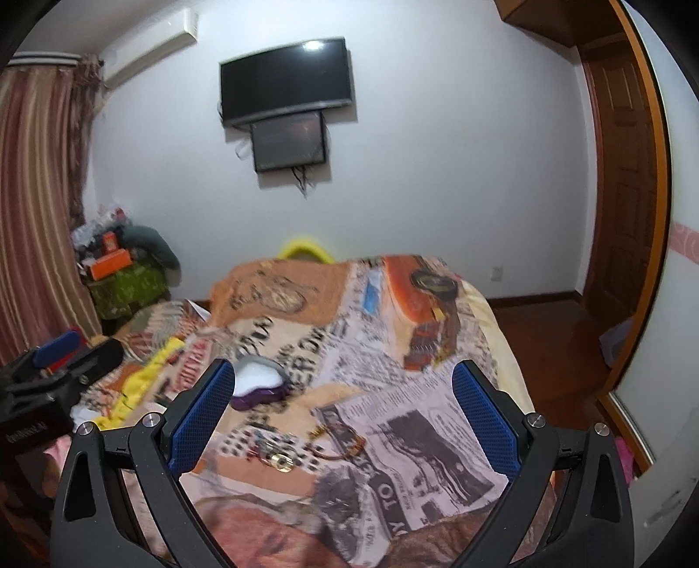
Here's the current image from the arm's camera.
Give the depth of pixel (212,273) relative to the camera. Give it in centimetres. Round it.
164 cm
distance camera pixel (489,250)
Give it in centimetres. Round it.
149 cm
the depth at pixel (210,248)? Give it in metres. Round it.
1.56 m
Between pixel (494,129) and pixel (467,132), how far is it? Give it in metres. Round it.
0.19 m
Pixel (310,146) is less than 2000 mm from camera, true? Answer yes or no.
yes
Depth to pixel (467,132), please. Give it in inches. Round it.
48 in
